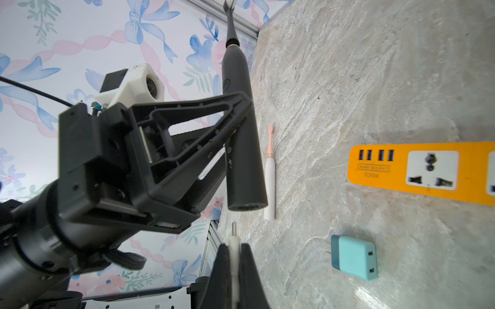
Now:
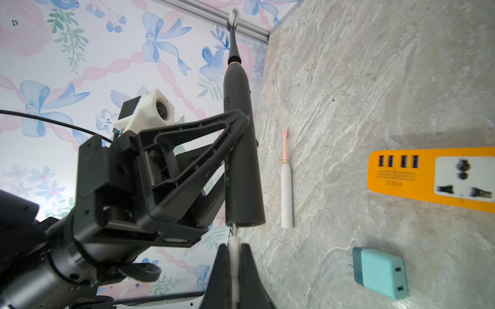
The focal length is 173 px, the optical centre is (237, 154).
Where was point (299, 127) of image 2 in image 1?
[285, 123]
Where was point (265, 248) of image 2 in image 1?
[245, 240]
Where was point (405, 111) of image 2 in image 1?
[383, 111]
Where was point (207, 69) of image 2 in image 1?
[194, 58]
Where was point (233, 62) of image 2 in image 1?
[232, 45]
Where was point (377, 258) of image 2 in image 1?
[353, 244]
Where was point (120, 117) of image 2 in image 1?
[102, 90]
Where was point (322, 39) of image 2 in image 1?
[311, 40]
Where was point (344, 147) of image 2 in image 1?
[327, 143]
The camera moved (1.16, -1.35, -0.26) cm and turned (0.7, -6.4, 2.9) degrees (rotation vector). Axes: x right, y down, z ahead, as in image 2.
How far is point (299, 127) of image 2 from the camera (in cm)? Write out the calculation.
In image 1: (285, 123)
Lens distortion: small
Without the rotation = (285, 123) rotated by (-0.7, 6.4, -2.9) degrees = (305, 121)
Shift in x = 305 - 299 = 6 px, too small to triangulate
Depth by eye ≈ 40.4 cm
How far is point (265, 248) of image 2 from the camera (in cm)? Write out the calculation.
In image 1: (245, 240)
Lens distortion: small, but non-square pixels can throw off triangulation
Depth by eye ≈ 47.4 cm
